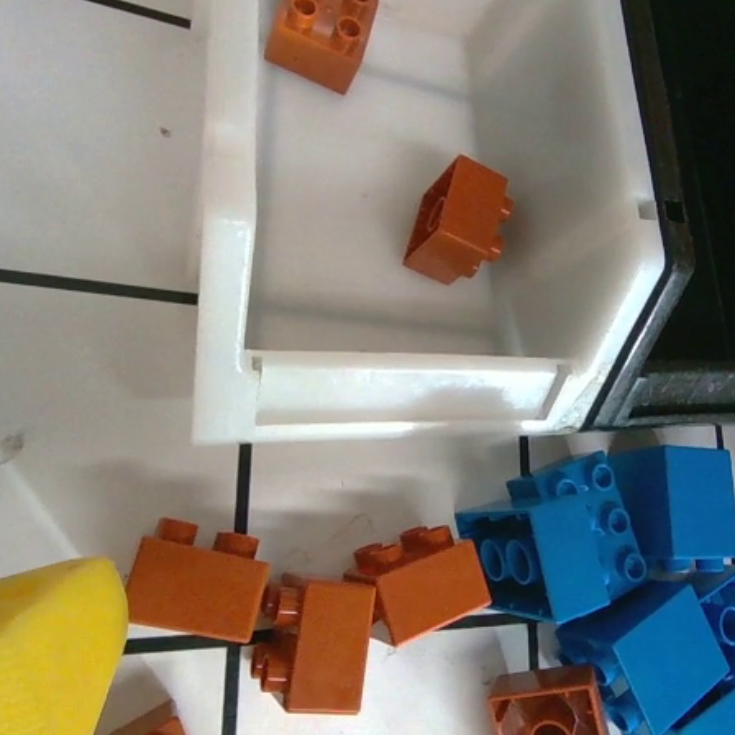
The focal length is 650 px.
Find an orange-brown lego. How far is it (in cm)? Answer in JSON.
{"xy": [324, 22], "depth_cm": 22.3}
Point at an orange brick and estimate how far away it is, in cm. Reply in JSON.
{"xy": [550, 704], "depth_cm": 19.4}
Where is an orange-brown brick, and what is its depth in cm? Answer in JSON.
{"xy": [429, 581], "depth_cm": 17.9}
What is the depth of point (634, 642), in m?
0.202
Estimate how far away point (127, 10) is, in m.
0.216
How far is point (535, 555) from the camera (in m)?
0.185
